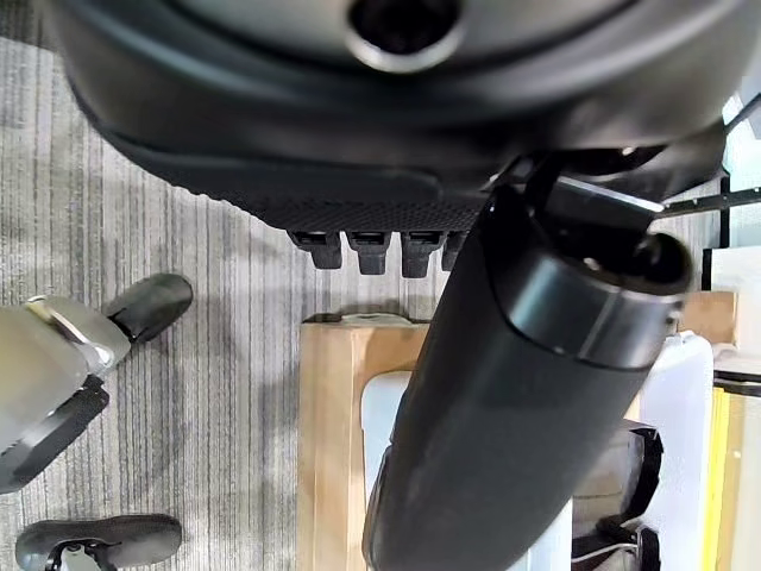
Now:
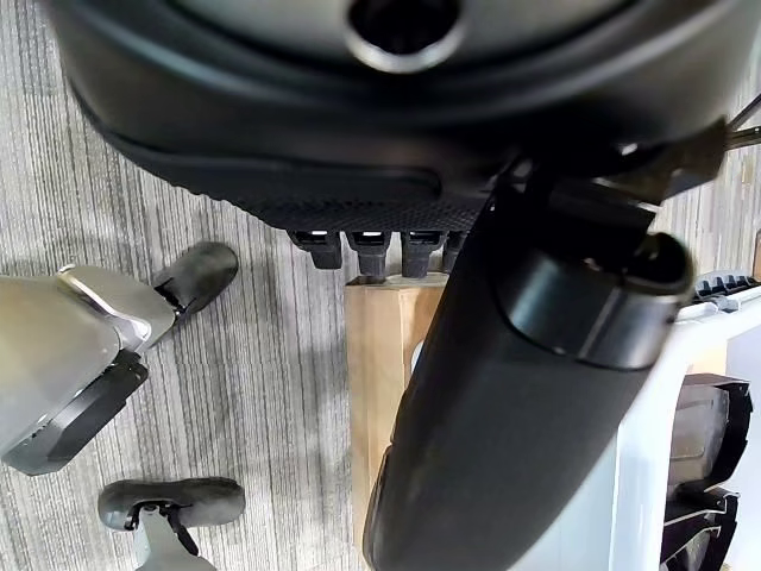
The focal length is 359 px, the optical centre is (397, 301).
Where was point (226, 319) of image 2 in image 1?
[176, 351]
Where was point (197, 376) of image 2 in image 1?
[139, 410]
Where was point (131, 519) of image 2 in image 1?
[52, 561]
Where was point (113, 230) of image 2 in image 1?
[68, 259]
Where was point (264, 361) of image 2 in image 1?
[212, 395]
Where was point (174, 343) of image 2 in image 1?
[118, 374]
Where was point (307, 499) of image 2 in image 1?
[247, 543]
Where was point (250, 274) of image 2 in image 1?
[205, 307]
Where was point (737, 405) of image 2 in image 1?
[650, 447]
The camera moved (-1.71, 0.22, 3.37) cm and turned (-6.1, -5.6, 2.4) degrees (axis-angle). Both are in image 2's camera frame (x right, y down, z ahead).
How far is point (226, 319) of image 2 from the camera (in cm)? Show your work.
Same point in image 1: (176, 351)
Lens distortion: small
Corrected for the turn = (176, 351) rotated by (6.1, 5.6, -2.4) degrees = (225, 319)
Shift in x = 225 - 226 = -1 px, too small to triangulate
Depth ≈ 54.0 cm
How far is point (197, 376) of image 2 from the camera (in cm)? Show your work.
Same point in image 1: (139, 410)
Lens distortion: small
Corrected for the turn = (139, 410) rotated by (6.1, 5.6, -2.4) degrees = (198, 373)
Shift in y = 373 - 376 = -3 px, too small to triangulate
Depth ≈ 52.9 cm
